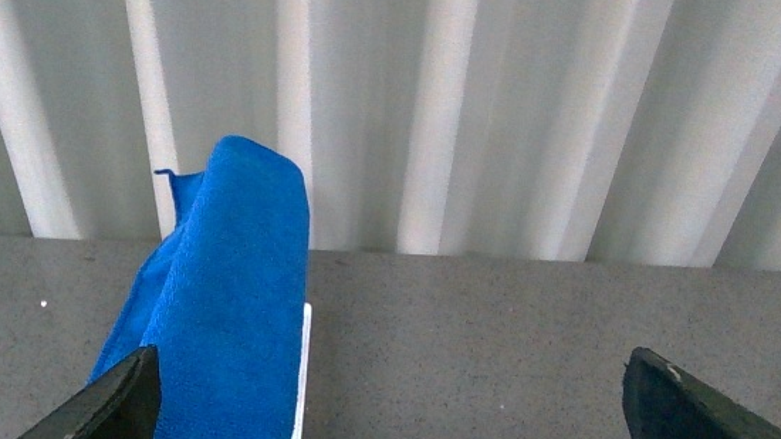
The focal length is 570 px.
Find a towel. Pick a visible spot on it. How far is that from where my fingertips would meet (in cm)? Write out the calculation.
Where the fingertips would meet: at (384, 370), depth ≈ 10.2 cm
Towel: at (223, 330), depth ≈ 30.9 cm
Ahead = object depth - fingertip depth = 30.9 - 10.2 = 20.7 cm
Right of the fingertips ≈ -6.9 cm
Down from the fingertips ≈ 2.2 cm
Straight-line distance = sqrt(ahead^2 + right^2 + down^2) = sqrt(20.7^2 + (-6.9)^2 + 2.2^2) = 21.9 cm
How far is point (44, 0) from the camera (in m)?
0.546
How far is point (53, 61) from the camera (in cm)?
57.6
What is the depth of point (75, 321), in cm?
54.6
